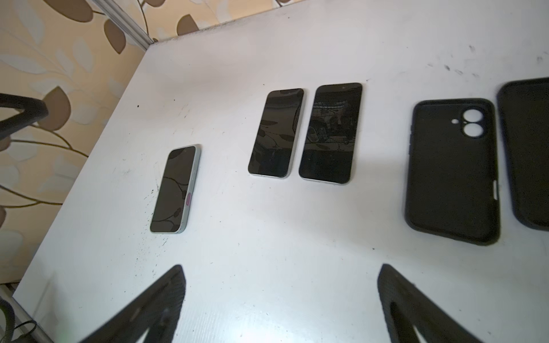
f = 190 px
Across the image, toward the phone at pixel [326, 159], which way does the case at pixel [452, 204] need to go? Left or right?
left

Is the phone wider than 0.05 meters in width? True or false?
true

